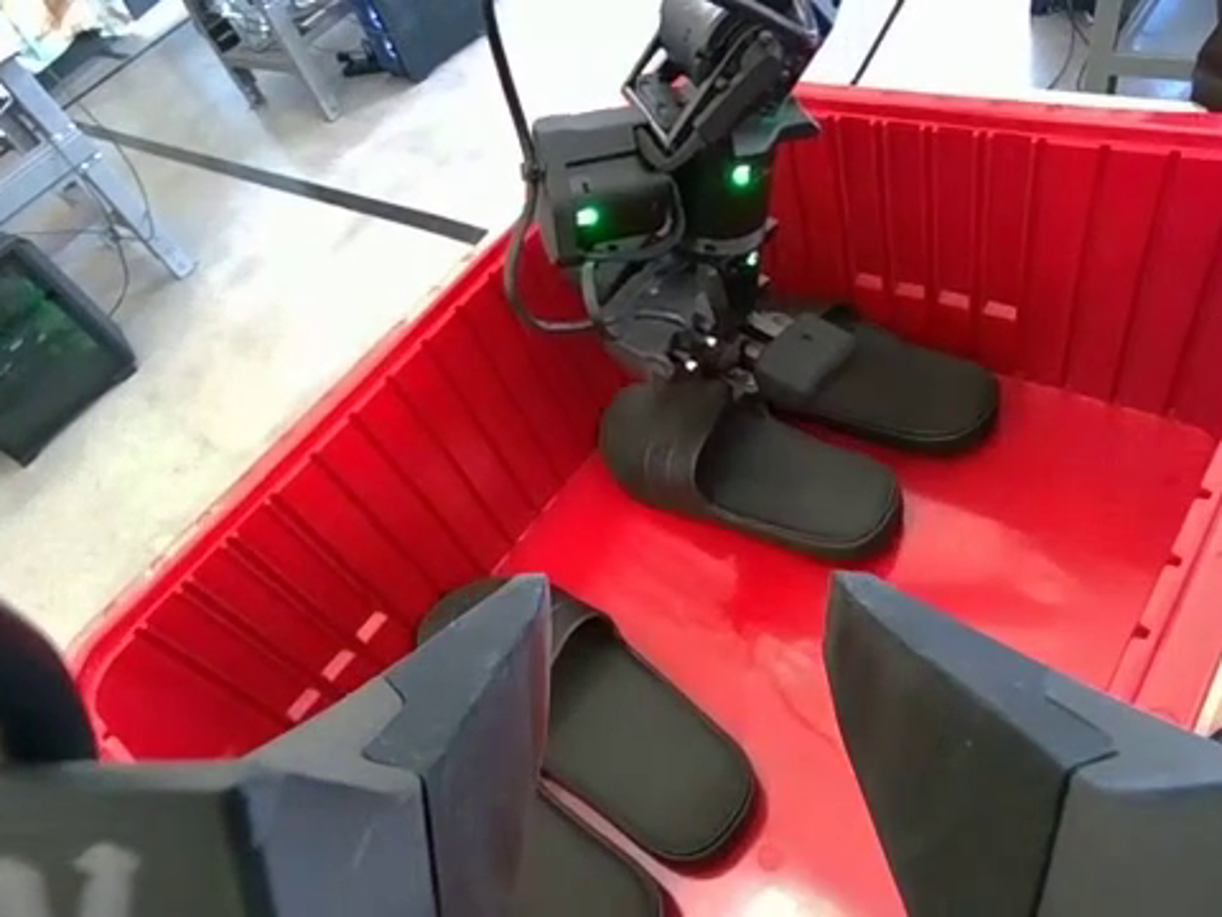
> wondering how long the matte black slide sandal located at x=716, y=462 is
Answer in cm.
22.7 cm.
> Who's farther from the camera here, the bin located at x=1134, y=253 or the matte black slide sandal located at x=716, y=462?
The matte black slide sandal.
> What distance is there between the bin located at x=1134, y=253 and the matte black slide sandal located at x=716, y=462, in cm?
28.1 cm.
